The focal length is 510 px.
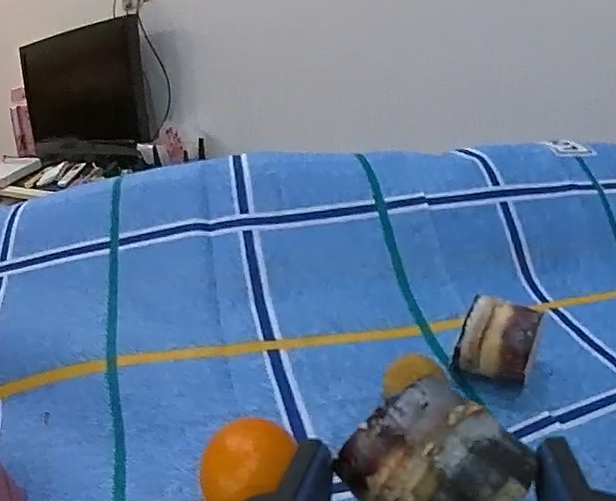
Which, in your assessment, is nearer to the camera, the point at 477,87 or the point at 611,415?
the point at 611,415

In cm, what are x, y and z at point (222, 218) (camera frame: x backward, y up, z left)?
(-28.2, 1.9, 4.9)

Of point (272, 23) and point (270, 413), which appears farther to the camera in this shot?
point (272, 23)

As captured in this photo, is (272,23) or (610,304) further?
(272,23)

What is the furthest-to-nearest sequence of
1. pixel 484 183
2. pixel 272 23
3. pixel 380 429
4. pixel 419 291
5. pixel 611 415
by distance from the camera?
pixel 272 23, pixel 484 183, pixel 419 291, pixel 611 415, pixel 380 429

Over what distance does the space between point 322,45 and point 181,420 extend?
1.262 meters

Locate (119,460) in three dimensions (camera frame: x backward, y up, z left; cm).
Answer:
(-18.5, -8.1, 8.2)

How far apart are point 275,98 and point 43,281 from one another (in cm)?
126.8

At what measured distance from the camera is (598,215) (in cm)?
28.7

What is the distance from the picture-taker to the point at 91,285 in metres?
0.256

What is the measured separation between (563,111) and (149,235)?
106.8 centimetres

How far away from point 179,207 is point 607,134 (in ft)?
3.518

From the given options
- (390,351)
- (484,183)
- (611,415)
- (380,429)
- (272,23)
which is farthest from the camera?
(272,23)

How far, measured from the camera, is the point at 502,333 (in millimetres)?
194

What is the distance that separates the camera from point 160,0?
4.933 feet

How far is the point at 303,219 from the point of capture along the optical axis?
0.281 meters

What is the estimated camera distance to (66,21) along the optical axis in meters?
1.770

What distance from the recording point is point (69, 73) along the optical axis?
5.446ft

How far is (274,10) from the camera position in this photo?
1.324 metres

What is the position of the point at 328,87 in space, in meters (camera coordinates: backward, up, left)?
(-1.340, 0.448, -0.040)

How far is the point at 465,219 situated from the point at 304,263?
0.097 meters

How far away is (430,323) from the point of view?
24.8cm

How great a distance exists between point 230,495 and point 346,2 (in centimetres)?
129.0
